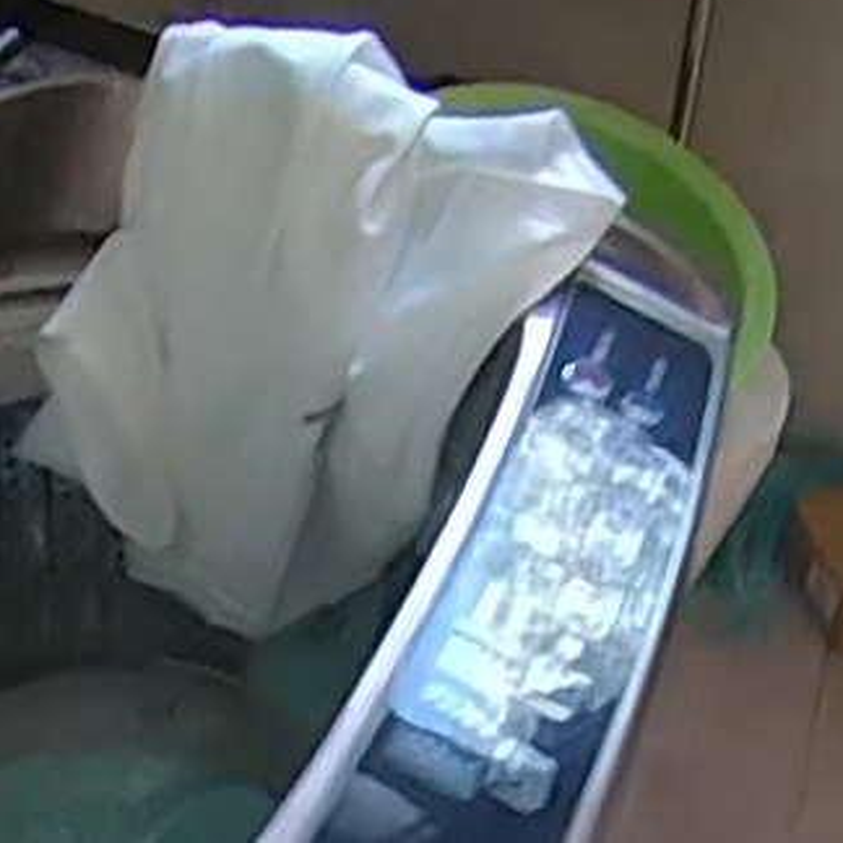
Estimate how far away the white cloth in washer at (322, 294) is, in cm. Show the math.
Endpoints: (377, 38), (146, 584)
Actual size ≈ 34.4 cm
Size in pixels = √((377 - 146)² + (584 - 38)²) = 593 px
Focal length ≈ 1510 px
Distance from the camera = focal length · actual size / size in pixels = 1510 · 34.4 / 593 = 87.6 cm
